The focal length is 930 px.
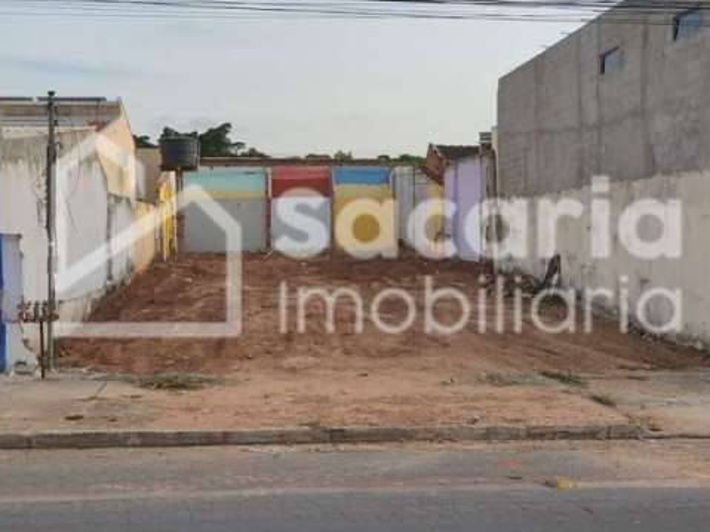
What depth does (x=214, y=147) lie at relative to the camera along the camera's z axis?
209ft

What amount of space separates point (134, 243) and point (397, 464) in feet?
53.2

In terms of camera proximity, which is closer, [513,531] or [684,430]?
[513,531]

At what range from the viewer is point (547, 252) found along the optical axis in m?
21.9

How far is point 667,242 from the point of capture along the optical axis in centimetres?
1529

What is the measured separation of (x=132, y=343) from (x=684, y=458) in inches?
344

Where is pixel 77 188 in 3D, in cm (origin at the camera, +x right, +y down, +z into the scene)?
(-458, -127, 1539)

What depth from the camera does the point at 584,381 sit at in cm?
1170

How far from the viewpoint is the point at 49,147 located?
11037 mm

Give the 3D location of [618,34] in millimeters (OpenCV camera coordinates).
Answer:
(4966, -4352, 17329)

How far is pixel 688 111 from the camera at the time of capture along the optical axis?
14.6 metres

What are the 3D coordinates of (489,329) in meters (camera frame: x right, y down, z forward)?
(2.34, 1.11, 16.17)

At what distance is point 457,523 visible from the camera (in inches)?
235

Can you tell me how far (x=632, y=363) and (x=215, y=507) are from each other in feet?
28.6

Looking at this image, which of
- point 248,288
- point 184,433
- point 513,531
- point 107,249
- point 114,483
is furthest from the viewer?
point 248,288

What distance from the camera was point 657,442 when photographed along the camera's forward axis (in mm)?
8828

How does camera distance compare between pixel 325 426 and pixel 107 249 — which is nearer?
pixel 325 426

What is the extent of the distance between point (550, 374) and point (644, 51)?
23.0 ft

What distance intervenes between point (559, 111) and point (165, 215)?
1493cm

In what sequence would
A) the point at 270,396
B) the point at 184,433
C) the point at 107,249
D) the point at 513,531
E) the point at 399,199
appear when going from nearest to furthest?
the point at 513,531 → the point at 184,433 → the point at 270,396 → the point at 107,249 → the point at 399,199

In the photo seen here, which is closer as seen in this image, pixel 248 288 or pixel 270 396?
pixel 270 396

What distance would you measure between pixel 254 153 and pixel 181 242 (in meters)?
26.7

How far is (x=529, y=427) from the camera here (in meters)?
8.92
